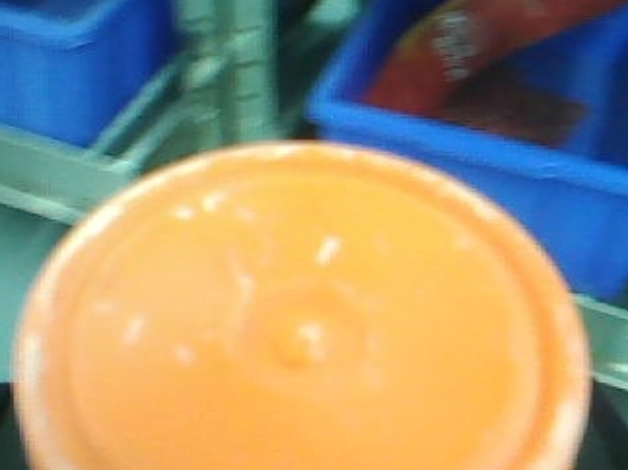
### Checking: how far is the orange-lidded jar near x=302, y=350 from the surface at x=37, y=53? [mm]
Approximately 1065 mm

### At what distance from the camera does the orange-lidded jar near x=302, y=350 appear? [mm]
Approximately 89 mm

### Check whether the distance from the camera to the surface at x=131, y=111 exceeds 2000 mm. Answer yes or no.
No

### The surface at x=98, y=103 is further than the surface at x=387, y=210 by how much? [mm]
Approximately 1043 mm

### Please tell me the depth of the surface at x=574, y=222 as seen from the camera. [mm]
Approximately 992 mm

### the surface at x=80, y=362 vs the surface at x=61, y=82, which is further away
The surface at x=61, y=82

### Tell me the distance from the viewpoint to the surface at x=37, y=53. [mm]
Approximately 1082 mm

